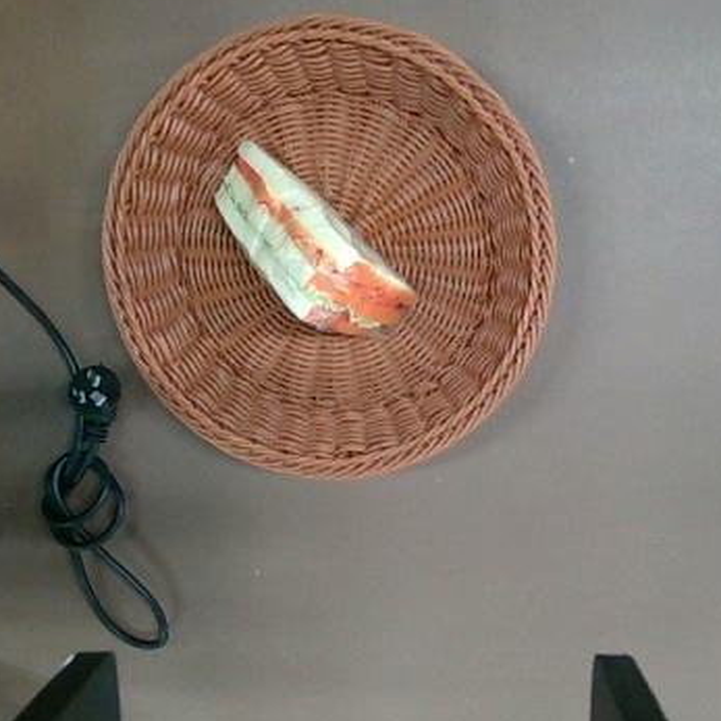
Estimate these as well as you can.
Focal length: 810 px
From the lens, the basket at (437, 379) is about 57 cm away.
